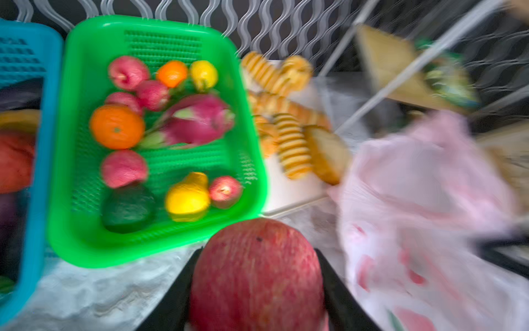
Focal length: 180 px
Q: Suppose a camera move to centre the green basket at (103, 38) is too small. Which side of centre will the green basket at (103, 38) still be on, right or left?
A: left
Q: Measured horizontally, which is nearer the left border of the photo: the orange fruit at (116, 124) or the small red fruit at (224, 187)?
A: the orange fruit
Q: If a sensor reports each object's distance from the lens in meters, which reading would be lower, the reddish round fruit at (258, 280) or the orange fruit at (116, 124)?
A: the reddish round fruit
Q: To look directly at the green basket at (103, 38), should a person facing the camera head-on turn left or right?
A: right
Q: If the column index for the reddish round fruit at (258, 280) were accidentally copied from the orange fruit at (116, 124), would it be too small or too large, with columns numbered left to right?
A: too small
